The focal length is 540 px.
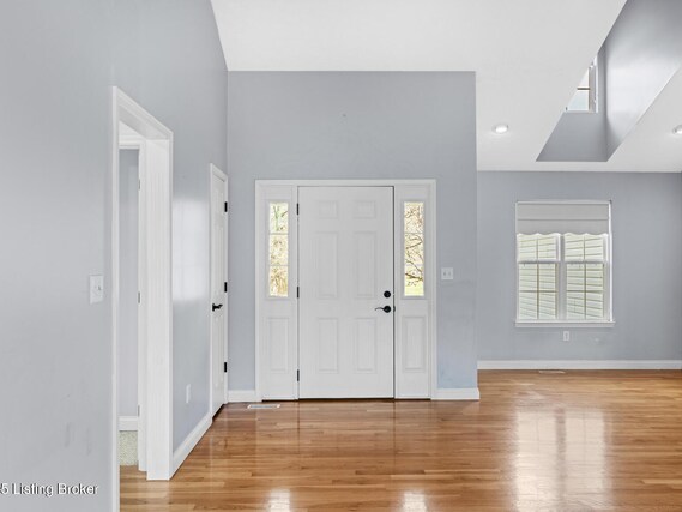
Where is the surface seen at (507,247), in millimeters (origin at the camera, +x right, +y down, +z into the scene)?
(2080, -104, 6678)

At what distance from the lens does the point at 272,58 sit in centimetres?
507

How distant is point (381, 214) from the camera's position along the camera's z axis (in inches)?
206

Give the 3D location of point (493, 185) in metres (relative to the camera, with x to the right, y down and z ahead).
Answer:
(1.90, -0.88, 6.70)

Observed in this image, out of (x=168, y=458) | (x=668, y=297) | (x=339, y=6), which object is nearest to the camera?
(x=168, y=458)

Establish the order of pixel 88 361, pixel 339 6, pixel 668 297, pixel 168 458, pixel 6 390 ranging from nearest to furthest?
1. pixel 6 390
2. pixel 88 361
3. pixel 168 458
4. pixel 339 6
5. pixel 668 297

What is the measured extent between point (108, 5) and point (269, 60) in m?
2.72

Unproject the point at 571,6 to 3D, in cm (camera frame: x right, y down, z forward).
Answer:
(193, -209, 447)

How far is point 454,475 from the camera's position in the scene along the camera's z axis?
3.36m

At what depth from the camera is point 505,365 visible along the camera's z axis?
6.67 metres

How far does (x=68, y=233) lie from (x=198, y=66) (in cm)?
242

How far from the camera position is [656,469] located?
11.3 feet

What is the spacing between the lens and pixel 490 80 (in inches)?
206

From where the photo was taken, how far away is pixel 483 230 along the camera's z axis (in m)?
6.68

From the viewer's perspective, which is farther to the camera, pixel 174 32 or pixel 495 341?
pixel 495 341

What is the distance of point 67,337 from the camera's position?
210cm

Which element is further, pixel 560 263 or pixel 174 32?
pixel 560 263

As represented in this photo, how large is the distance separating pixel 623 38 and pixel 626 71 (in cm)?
44

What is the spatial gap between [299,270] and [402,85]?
206 cm

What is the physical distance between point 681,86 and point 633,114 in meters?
0.73

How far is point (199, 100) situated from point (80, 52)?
1.97 metres

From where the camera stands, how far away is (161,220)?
11.1 ft

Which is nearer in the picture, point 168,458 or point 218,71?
point 168,458
